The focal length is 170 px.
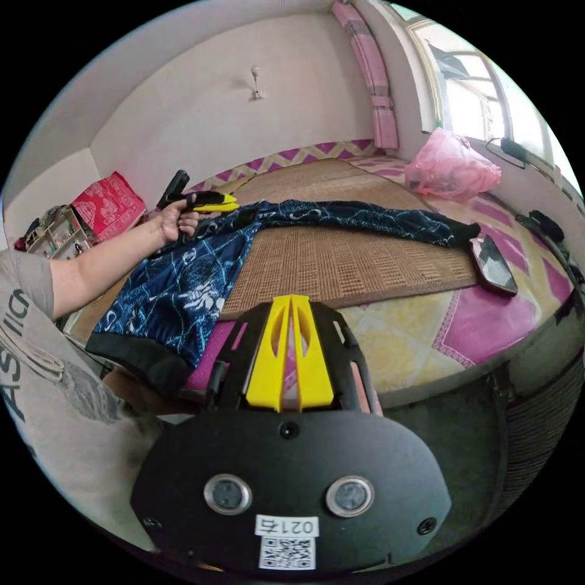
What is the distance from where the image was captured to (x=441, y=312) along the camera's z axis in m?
0.329

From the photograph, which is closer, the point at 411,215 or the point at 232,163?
the point at 411,215

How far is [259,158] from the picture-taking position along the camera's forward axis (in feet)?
8.834

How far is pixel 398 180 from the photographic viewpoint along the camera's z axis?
1.036 m

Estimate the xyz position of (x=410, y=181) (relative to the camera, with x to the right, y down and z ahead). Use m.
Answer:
(0.769, -0.762, 0.814)

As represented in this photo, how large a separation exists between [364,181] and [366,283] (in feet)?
3.645

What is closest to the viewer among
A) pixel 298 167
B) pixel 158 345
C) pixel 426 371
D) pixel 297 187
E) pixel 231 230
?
pixel 426 371

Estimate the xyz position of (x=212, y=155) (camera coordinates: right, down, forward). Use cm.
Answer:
(-167.3, -294.6, 257.9)

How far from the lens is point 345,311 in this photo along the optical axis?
0.410m

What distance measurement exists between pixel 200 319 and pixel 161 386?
229mm

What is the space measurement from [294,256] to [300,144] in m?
3.368

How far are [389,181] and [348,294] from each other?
47.18 inches

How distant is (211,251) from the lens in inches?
30.04

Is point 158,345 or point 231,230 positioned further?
point 231,230

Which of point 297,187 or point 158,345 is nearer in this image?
point 158,345

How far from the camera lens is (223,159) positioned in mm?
2660

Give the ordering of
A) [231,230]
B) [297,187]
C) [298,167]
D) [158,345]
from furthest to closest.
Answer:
1. [298,167]
2. [297,187]
3. [231,230]
4. [158,345]

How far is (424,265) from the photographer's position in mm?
418

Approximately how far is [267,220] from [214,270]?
40.6cm

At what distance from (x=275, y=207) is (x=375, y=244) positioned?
0.677 metres

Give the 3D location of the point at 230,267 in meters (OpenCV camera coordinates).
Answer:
(-0.248, -0.121, 0.641)

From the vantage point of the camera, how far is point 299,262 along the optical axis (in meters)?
0.573

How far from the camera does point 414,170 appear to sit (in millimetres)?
765
